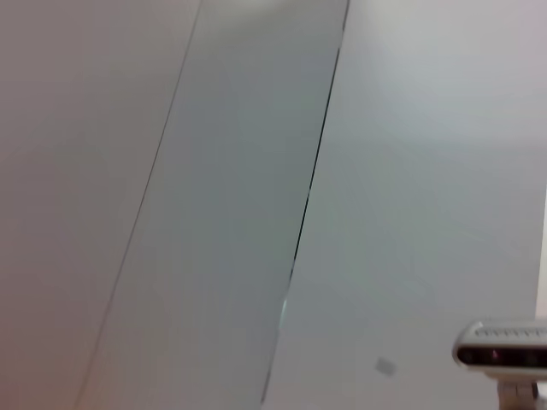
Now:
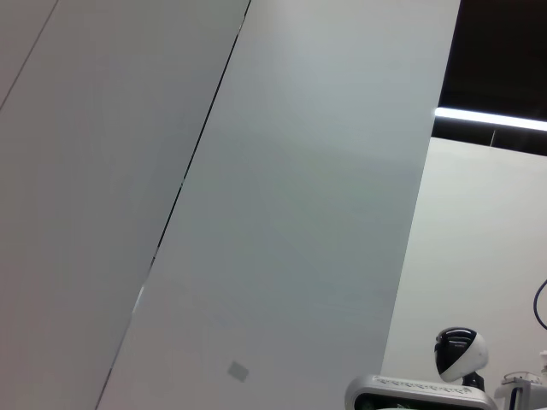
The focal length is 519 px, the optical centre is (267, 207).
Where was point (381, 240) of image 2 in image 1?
[513, 226]
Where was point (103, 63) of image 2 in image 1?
[226, 107]
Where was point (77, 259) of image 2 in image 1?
[227, 277]
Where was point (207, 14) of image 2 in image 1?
[308, 41]
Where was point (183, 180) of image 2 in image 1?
[307, 196]
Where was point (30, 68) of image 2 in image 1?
[171, 124]
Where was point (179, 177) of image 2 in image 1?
[303, 193]
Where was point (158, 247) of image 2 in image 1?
[294, 260]
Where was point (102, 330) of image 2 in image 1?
[256, 339]
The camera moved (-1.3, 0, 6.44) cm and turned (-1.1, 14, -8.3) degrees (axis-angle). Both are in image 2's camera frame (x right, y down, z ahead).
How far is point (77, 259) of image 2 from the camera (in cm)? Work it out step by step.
In image 1: (227, 277)
Lens distortion: small
Without the rotation = (227, 277) rotated by (1.1, -14, 8.3) degrees = (85, 254)
Parallax in x = 85 - 77 = 8 px, too small to triangulate
Depth by eye ≈ 70.5 cm
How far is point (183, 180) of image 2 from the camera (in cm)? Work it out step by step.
In image 1: (307, 196)
Lens distortion: small
Without the rotation = (307, 196) rotated by (1.1, -14, 8.3) degrees = (182, 183)
Parallax in y = 183 - 180 = 3 px, too small to triangulate
Depth by eye ≈ 93.7 cm
